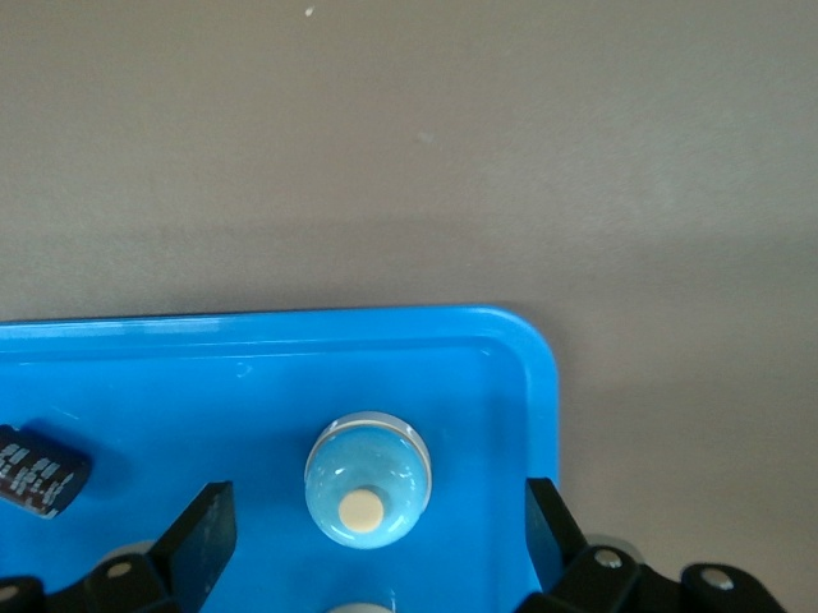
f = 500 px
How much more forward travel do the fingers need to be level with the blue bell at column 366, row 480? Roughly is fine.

The blue bell at column 366, row 480: 0.06 m.

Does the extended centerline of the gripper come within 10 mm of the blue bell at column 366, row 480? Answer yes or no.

No

